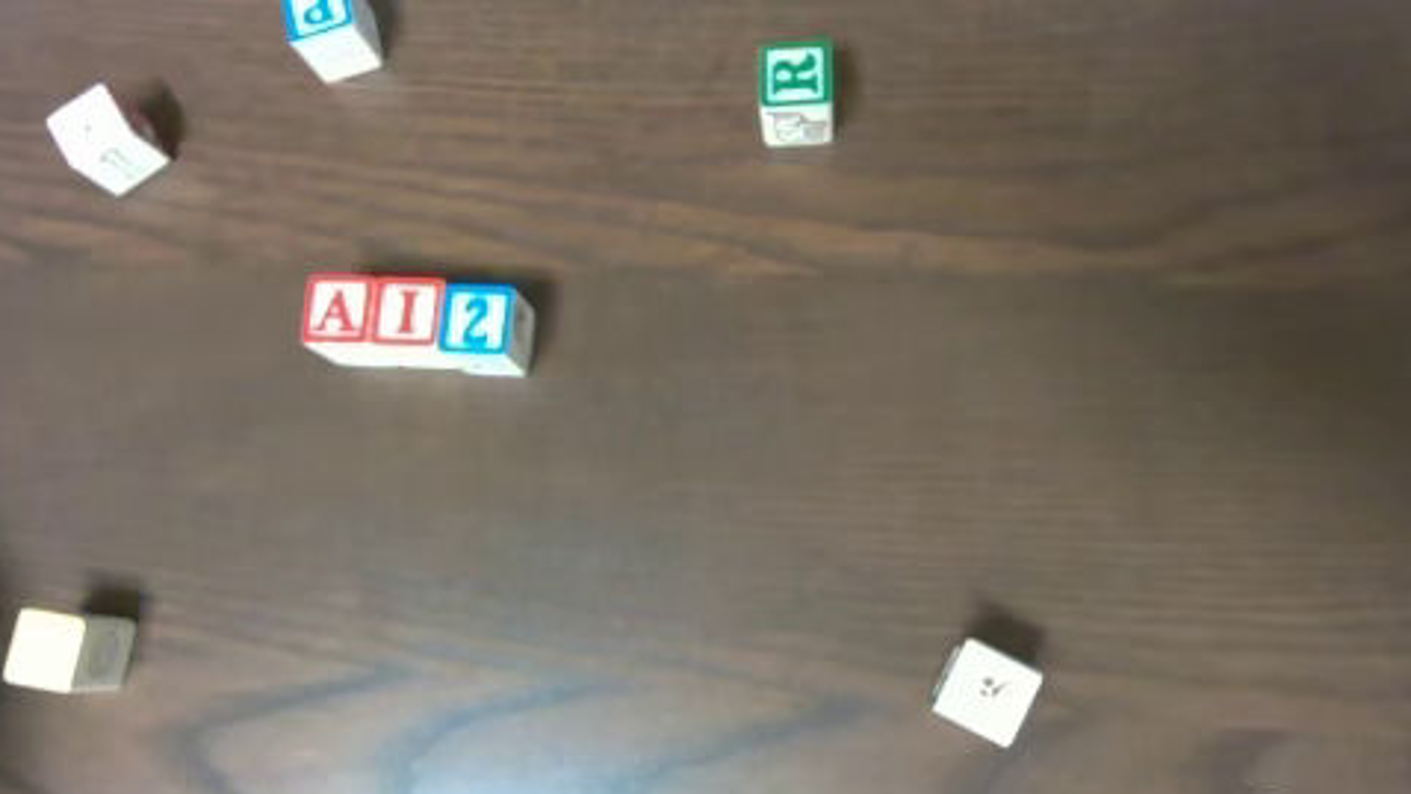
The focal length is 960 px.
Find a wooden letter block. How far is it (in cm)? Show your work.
Location: (795, 63)
Endpoints: (760, 92), (833, 92)
Size in pixels = 833 - 760 = 73 px
Physical size ≈ 3.0 cm
Depth = focal length * physical size / size in pixels = 960 * 3.0 / 73 = 39.5 cm
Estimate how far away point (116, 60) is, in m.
0.458
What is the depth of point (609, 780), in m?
0.391
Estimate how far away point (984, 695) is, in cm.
35.2
